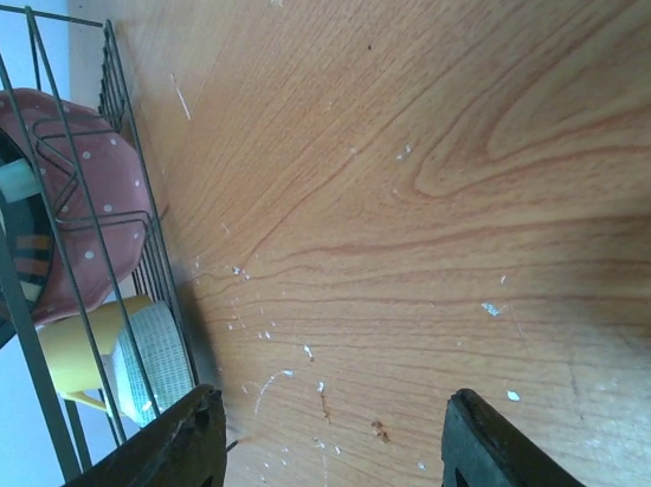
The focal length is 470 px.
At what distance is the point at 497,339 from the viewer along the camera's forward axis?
0.381 feet

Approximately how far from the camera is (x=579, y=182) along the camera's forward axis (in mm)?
89

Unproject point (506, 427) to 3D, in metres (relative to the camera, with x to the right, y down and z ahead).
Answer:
(0.028, 0.029, 0.072)

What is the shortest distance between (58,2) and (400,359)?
2.056 feet

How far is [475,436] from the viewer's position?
0.073 m

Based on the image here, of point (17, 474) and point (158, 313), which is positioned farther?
point (17, 474)

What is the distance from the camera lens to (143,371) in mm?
324

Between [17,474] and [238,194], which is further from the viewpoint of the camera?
[17,474]

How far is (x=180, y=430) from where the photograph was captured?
0.070m

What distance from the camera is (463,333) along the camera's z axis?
12.6 cm

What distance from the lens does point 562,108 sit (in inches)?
3.48

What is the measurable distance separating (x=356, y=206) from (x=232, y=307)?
0.165 meters

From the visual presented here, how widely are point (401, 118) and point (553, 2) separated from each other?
0.048 meters

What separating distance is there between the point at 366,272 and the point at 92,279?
0.927ft

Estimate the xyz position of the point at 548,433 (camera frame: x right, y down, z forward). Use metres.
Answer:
(0.054, 0.046, 0.110)

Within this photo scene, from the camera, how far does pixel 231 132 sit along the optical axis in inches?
8.97

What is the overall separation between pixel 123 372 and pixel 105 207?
131mm

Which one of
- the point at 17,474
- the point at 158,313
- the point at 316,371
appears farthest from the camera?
the point at 17,474

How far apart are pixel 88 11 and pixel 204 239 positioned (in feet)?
1.022

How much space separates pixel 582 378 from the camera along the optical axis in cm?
9.9

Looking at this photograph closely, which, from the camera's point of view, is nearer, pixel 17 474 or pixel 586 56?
pixel 586 56

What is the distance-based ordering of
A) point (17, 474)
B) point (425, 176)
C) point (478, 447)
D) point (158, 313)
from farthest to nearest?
point (17, 474)
point (158, 313)
point (425, 176)
point (478, 447)

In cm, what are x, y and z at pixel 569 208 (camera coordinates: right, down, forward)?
(4.9, -0.7, 9.2)
